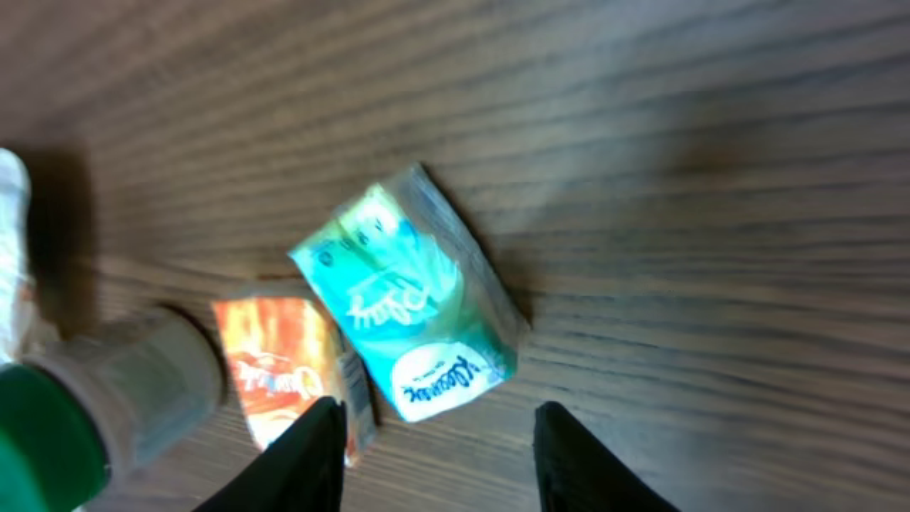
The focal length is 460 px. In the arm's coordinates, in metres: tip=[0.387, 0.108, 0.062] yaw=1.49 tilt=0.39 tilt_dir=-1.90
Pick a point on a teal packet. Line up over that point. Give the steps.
Teal packet: at (393, 265)
Where the gripper would land: (528, 293)
Gap right in the picture ≈ -0.034 m
Gap up in the picture ≈ 0.016 m
Picture right, in the arm's axes = (cos(yaw), sin(yaw)) = (cos(1.49), sin(1.49)) = (0.081, 0.997)
Picture up, in the arm's axes = (-sin(yaw), cos(yaw)) = (-0.997, 0.081)
Move = gap right * picture right + gap up * picture up = -0.034 * (0.081, 0.997) + 0.016 * (-0.997, 0.081) = (-0.019, -0.033) m
Target = tip + move = (0.387, 0.108) + (-0.019, -0.033) = (0.368, 0.075) m
Length of the move = sqrt((-0.019)^2 + (-0.033)^2) = 0.038 m
Lined up before moving (within 0.02 m)? 0.038 >= 0.02, so no
